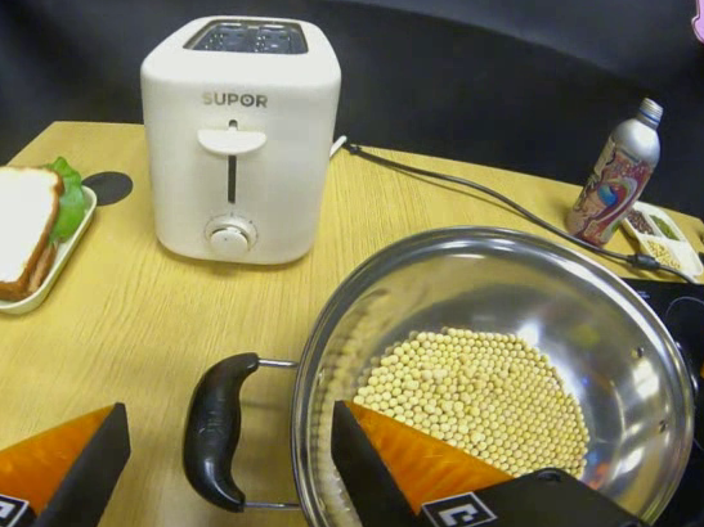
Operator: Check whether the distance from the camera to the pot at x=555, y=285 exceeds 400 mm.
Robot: nope
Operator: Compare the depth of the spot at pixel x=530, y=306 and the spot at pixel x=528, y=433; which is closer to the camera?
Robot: the spot at pixel x=528, y=433
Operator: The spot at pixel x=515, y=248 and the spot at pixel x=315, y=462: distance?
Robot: 201 mm
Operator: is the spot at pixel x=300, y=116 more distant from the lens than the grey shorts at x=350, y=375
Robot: not in frame
